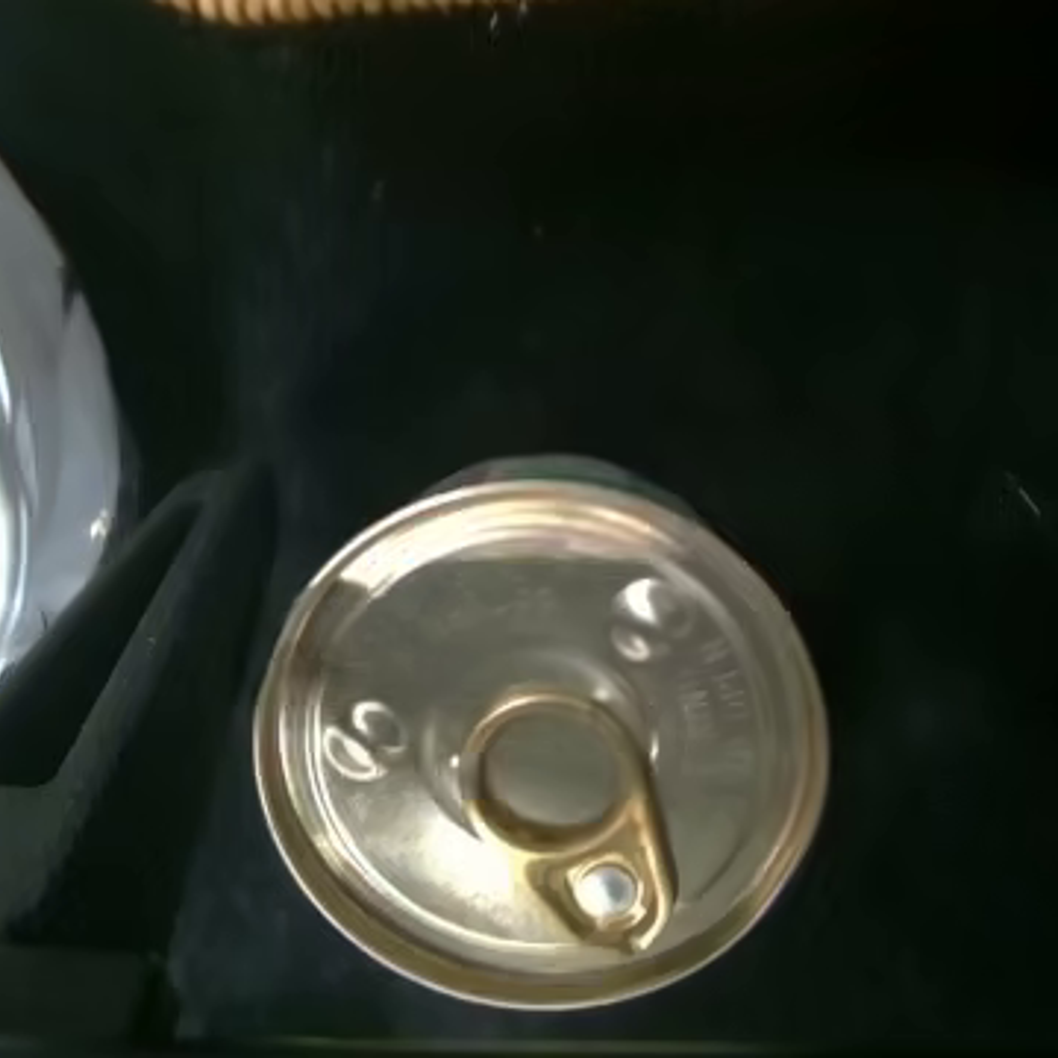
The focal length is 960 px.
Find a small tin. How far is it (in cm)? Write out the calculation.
Location: (545, 745)
Opposite edges: (345, 548), (736, 938)
Apparent size = sqrt((736 - 345)^2 + (938 - 548)^2) = 552 px
Physical size: about 6.5 cm
Depth = focal length * physical size / apparent size = 960 * 6.5 / 552 = 11.3 cm
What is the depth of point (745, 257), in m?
0.126
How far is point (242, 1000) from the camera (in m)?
0.155
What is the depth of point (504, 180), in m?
0.125
